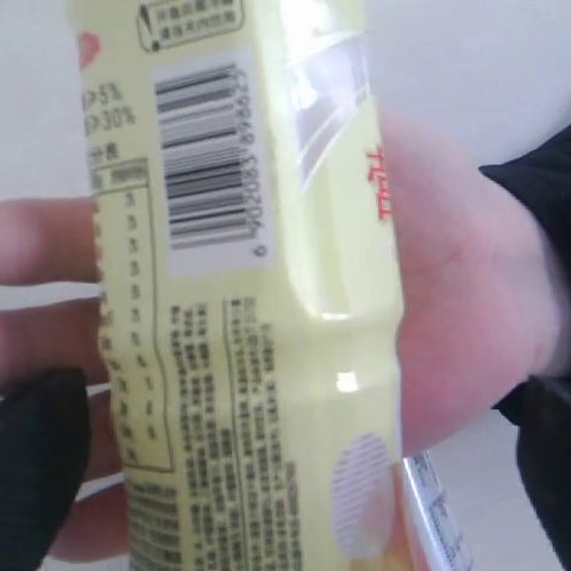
Please report the left/right offset of the palm at (463,299) from the gripper. I need it in centimetres.
Right by 3.3 cm

how far forward along the approach axis is the palm at (463,299) relative to the finger tips
I need it in centimetres.
Around 1.6 cm

need the TCP aimed at the palm at (463,299), camera frame up or down?
Up

